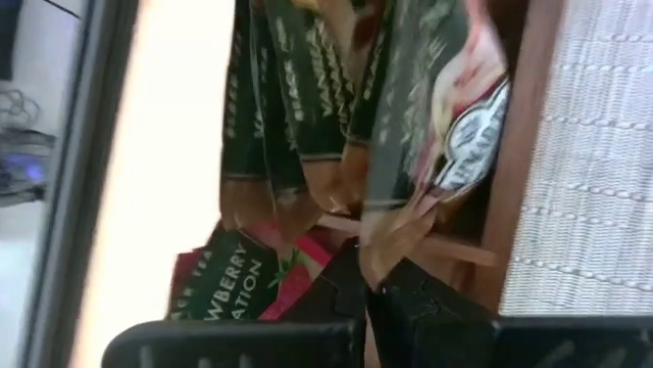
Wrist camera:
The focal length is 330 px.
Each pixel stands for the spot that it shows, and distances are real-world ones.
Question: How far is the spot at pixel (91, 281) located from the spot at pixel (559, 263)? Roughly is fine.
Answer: Somewhere around 248 millimetres.

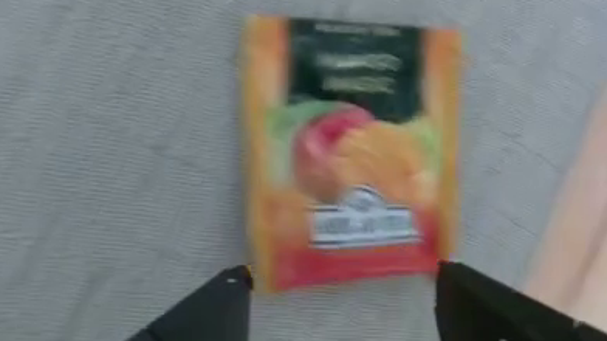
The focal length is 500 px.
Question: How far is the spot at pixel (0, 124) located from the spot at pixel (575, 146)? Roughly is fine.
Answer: Somewhere around 171 millimetres.

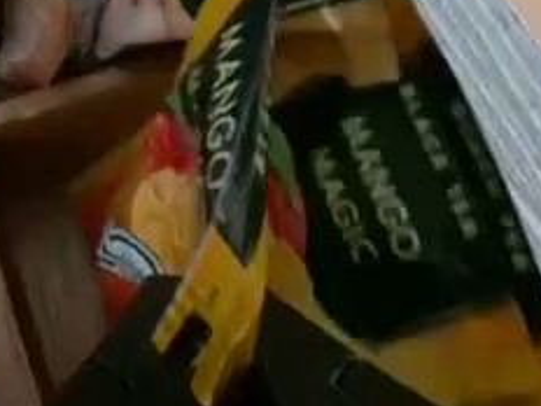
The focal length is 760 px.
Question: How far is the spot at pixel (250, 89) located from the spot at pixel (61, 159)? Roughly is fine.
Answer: Somewhere around 63 millimetres.

